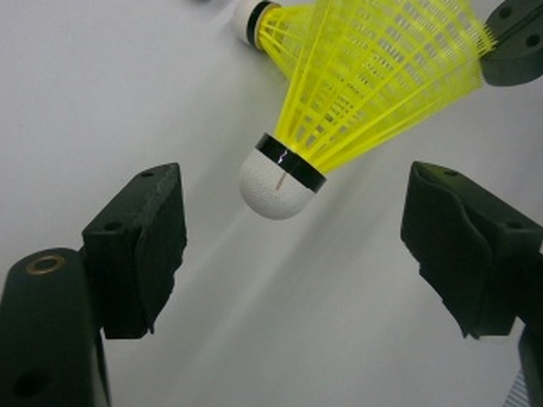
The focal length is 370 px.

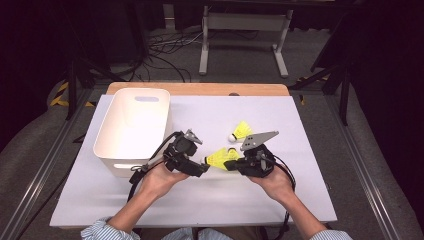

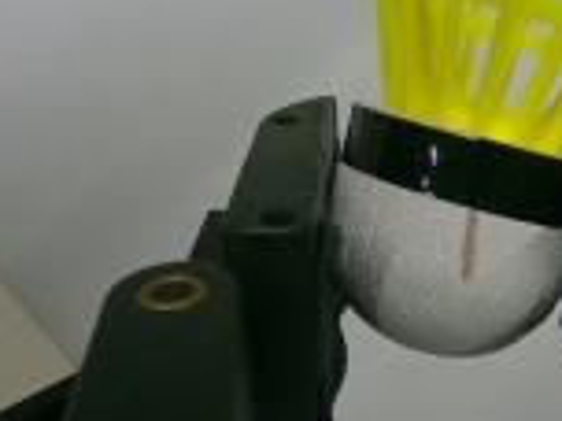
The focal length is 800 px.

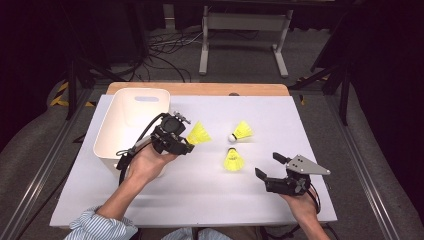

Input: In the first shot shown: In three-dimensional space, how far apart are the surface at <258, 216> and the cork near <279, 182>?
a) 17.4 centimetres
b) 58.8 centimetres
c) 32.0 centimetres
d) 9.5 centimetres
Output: d
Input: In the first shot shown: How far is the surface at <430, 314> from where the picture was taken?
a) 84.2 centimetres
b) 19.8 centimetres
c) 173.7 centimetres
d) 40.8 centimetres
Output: b
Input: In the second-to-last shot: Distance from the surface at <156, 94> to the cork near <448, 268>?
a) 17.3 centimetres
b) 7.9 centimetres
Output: a
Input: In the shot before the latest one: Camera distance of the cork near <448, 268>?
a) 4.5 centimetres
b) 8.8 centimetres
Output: b
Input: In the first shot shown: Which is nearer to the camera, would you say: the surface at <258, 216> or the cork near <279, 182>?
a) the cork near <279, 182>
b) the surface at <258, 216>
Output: a
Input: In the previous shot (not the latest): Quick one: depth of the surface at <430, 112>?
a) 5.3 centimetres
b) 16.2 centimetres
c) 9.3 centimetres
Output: c
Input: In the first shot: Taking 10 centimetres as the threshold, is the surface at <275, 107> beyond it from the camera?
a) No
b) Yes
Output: b
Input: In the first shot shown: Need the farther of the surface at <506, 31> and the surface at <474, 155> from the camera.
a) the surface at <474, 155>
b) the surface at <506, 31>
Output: a
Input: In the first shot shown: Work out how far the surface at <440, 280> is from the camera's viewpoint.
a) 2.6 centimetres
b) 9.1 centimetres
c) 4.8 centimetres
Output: b
